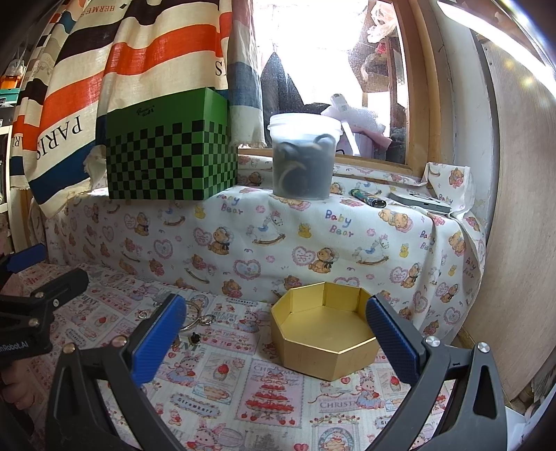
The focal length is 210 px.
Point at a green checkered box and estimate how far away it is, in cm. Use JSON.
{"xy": [166, 146], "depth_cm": 20.6}
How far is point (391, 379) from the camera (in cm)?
15.3
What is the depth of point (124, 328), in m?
0.19
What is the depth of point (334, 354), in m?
0.15
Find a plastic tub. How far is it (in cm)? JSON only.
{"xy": [304, 139], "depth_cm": 22.2}
